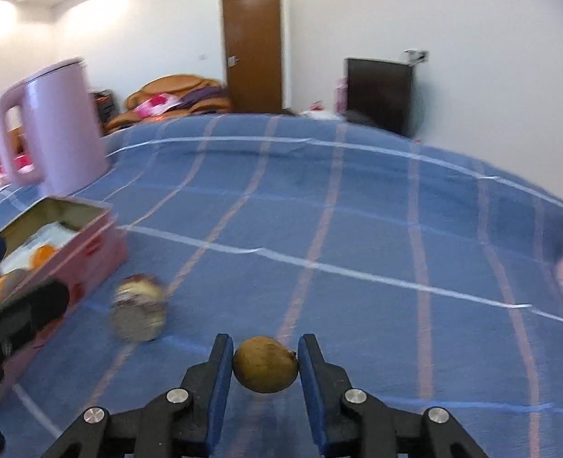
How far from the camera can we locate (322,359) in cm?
9.3

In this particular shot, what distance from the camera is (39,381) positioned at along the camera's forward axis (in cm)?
11.2

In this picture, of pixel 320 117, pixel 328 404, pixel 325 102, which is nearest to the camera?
pixel 328 404

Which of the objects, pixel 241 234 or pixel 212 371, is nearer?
pixel 212 371

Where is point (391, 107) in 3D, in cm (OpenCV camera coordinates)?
(63.4, -71.8, 142.8)

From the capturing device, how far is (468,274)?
204mm

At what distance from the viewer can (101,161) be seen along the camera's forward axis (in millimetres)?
391

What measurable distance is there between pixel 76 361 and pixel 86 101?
0.40 meters

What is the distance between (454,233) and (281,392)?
0.23 meters

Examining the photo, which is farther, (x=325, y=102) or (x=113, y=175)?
(x=325, y=102)

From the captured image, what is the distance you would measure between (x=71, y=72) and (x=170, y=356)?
0.43 m

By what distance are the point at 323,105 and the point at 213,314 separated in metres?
3.04

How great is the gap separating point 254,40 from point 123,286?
442.3 centimetres

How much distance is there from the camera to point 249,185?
317mm

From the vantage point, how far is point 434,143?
1322mm

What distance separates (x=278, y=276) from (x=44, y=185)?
40.9 centimetres

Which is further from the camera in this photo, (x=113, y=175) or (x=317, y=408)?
(x=113, y=175)

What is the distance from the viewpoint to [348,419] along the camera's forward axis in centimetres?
6.4

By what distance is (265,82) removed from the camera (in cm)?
391.1

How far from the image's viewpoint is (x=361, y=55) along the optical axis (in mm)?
1863

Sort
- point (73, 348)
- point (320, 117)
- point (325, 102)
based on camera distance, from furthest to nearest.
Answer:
point (325, 102) → point (320, 117) → point (73, 348)

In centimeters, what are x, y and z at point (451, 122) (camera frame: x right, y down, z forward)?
(85.1, -56.2, 115.5)

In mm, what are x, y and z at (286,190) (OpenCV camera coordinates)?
(6, -42, 305)
